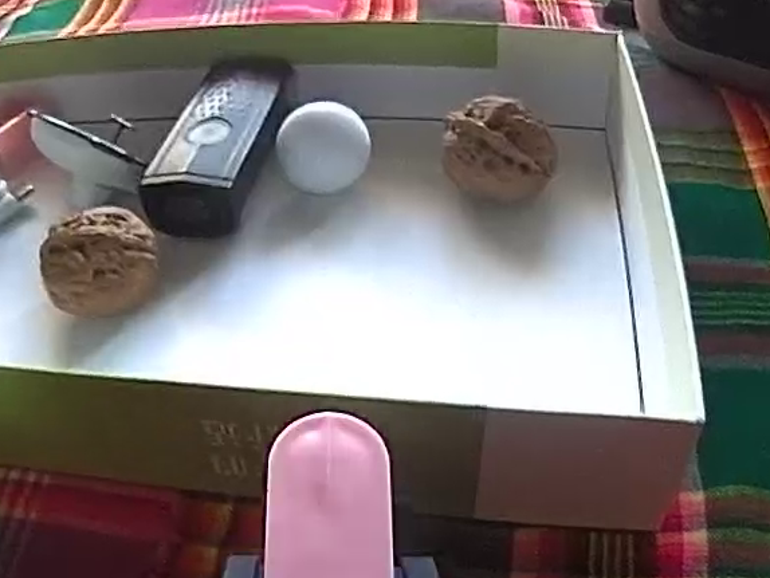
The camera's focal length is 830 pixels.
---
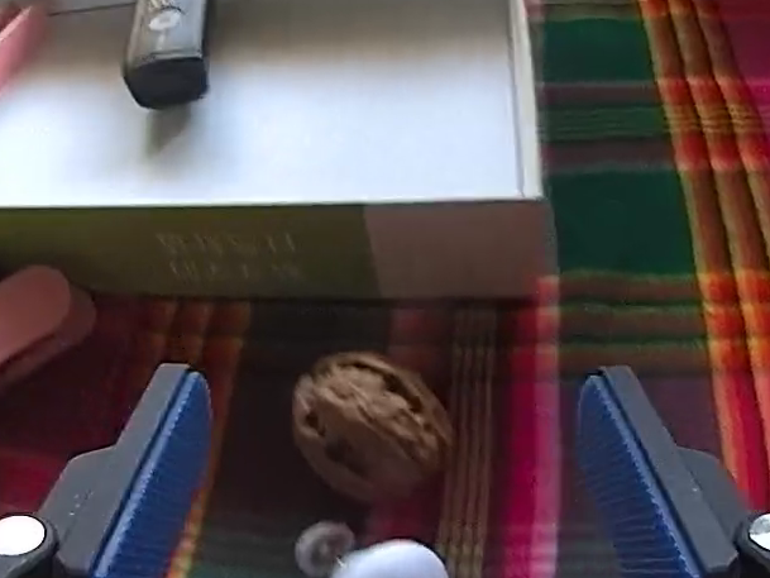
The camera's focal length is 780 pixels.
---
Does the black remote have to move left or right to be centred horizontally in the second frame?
right

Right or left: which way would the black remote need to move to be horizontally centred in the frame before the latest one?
right

